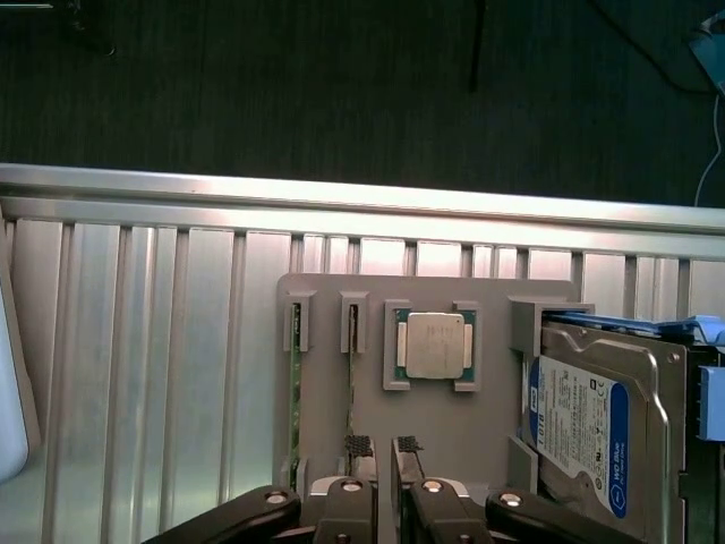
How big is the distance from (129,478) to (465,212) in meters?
0.299

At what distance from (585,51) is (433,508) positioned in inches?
56.70

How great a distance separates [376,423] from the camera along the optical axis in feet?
0.988

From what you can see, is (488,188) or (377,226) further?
(488,188)

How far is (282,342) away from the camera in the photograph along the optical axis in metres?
0.306

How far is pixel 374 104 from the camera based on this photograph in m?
1.178

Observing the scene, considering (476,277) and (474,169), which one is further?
(474,169)

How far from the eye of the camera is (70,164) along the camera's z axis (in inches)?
44.83

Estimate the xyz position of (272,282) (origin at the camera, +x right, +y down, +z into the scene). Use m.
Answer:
(-0.062, 0.004, 0.311)

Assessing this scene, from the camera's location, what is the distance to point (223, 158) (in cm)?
115.3

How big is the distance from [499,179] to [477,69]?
0.294m

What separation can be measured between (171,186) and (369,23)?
1085mm

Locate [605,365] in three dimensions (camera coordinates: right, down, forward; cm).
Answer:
(11.4, 4.1, 20.6)

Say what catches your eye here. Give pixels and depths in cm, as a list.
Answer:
- ram [352, 375]: 29.9 cm
- slatted metal tabletop [148, 363]: 30.8 cm
- grey fixture tray [453, 435]: 30.4 cm
- CPU [433, 346]: 29.1 cm

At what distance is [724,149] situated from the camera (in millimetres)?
1235

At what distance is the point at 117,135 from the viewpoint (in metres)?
1.144

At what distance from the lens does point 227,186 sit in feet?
1.022

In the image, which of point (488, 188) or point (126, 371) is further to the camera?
point (488, 188)
